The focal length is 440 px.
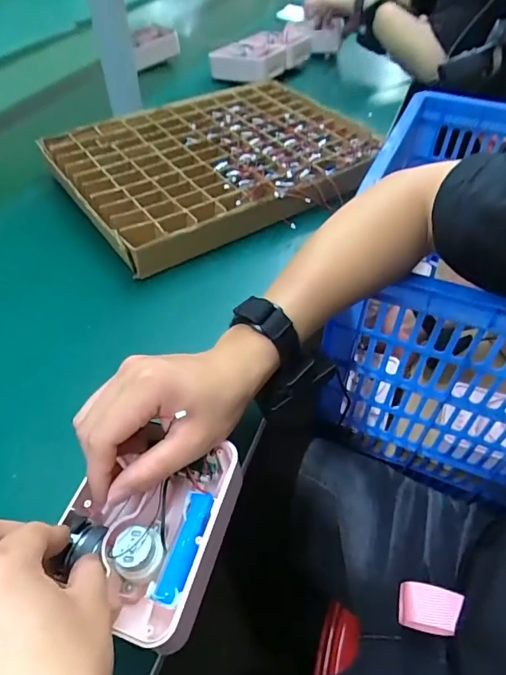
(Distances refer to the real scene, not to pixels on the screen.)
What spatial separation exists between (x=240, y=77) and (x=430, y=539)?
889mm

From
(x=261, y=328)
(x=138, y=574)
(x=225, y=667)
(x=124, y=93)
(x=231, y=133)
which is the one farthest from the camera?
(x=124, y=93)

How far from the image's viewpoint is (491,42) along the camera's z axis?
436mm

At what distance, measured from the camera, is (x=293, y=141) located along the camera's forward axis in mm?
641

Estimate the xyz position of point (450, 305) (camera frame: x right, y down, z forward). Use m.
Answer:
(0.188, -0.030, 0.423)

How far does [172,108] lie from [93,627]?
2.278 feet

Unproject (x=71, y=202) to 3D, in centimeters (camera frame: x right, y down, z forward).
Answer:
(-24.3, -18.0, 59.4)

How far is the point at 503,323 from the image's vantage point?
408 millimetres

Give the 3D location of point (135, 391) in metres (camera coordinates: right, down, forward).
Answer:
(-0.072, 0.033, 0.272)

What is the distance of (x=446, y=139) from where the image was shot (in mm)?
735

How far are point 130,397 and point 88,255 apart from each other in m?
0.328

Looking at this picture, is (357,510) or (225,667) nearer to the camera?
(357,510)

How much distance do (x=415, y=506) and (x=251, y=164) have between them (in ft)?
1.521

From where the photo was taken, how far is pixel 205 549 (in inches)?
11.02

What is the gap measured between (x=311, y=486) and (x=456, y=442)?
20.2 cm

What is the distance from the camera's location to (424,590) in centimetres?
38.0

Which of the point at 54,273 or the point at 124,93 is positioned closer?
the point at 54,273

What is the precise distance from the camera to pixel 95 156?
58.8 cm

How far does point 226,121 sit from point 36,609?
0.657 metres

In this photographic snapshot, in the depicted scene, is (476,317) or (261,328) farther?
(476,317)

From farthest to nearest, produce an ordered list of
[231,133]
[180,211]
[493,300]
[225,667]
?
[225,667]
[231,133]
[180,211]
[493,300]

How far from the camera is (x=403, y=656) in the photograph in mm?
390

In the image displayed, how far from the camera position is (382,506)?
49.3 cm
